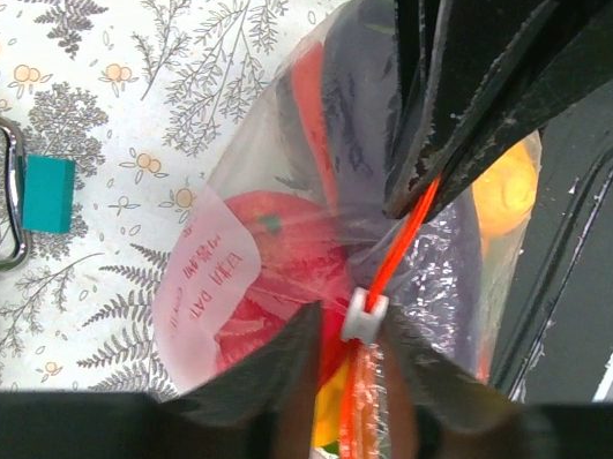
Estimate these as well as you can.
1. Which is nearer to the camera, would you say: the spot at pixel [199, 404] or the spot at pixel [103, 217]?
The spot at pixel [199, 404].
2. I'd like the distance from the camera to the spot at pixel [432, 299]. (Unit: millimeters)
~157 mm.
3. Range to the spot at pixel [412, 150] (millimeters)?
~115 mm.
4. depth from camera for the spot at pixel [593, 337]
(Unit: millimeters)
~345 mm.
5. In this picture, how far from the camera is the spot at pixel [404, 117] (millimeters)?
~132 mm.
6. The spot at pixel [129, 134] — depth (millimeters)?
~354 mm.
